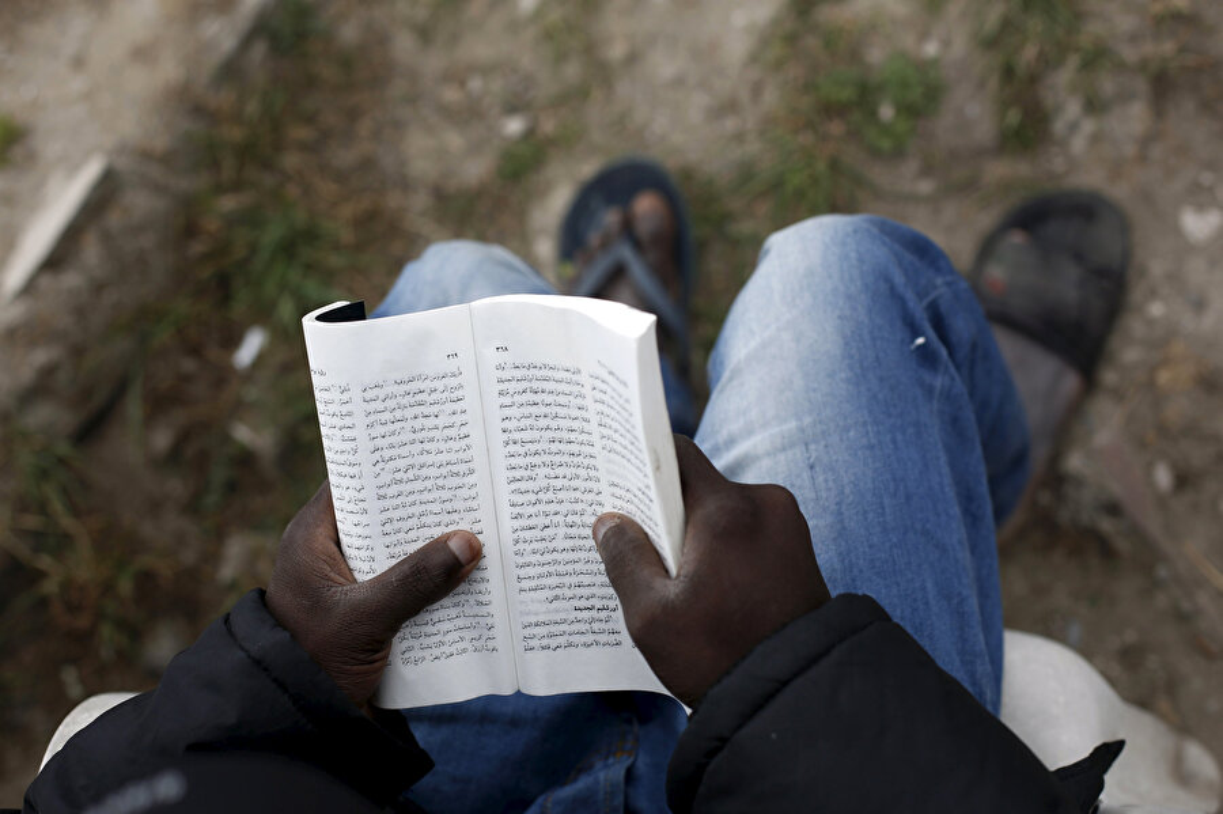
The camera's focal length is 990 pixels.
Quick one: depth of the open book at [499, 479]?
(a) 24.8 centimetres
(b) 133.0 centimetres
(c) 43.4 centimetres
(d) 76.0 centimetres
(c) 43.4 centimetres
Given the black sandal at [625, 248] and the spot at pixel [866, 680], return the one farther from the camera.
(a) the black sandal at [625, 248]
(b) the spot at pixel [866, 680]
(a) the black sandal at [625, 248]
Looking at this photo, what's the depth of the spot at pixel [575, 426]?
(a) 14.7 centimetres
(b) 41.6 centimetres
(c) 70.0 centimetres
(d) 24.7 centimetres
(b) 41.6 centimetres
